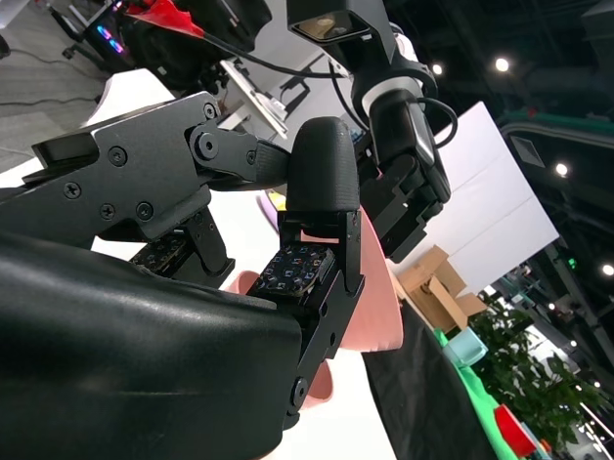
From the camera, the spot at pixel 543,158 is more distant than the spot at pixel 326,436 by 13 feet.
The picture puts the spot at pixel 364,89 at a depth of 1 foot.
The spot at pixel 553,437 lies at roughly 9 feet from the camera.
